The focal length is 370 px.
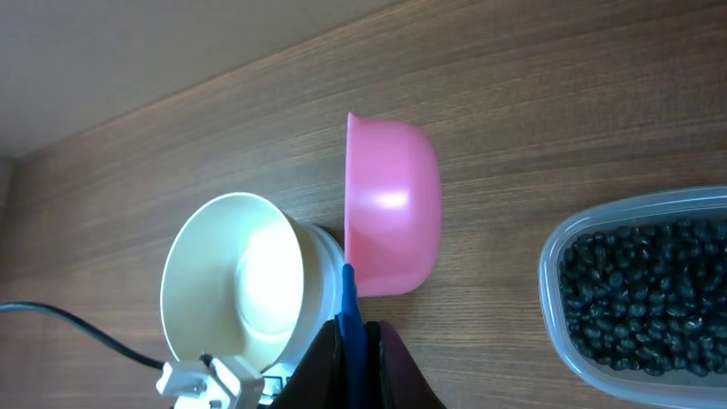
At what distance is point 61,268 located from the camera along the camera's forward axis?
636 mm

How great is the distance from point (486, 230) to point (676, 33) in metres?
0.22

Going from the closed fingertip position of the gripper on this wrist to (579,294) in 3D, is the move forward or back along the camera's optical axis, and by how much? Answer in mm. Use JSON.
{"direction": "forward", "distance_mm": 145}

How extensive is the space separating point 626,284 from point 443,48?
11.25 inches

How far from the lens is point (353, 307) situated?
0.281 ft

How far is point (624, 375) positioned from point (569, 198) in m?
0.14

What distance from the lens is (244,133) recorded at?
1.658ft

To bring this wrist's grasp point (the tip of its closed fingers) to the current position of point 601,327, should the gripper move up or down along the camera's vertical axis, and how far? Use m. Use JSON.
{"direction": "down", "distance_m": 0.045}

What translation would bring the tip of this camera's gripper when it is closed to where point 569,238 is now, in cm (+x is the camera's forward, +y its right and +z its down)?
(15.0, 14.0, -1.2)

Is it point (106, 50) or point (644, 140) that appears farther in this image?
point (106, 50)

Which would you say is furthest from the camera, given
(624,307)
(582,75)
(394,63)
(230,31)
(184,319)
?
(230,31)

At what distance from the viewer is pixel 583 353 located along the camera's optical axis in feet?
0.78

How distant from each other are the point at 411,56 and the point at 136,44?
1.222ft

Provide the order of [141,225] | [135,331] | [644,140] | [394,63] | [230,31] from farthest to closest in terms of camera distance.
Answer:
[141,225], [135,331], [230,31], [394,63], [644,140]

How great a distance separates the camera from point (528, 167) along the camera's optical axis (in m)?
0.33

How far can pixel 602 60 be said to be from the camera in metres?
0.32

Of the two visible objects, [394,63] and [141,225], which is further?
[141,225]

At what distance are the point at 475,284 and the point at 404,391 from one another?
28.9cm

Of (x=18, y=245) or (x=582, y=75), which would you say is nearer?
(x=582, y=75)

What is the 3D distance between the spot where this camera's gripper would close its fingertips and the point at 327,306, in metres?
0.26

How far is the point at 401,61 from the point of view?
41.7 centimetres

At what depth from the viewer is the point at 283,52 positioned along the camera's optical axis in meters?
0.51

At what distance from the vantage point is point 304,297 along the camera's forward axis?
289 millimetres

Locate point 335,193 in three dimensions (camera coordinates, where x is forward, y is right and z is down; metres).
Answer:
(0.417, -0.027, -0.011)

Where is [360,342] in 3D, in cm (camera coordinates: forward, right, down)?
(8.0, 0.0, 3.0)

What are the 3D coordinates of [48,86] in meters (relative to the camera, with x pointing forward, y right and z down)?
(0.575, -0.491, -0.185)

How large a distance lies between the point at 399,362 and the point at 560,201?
0.30 meters
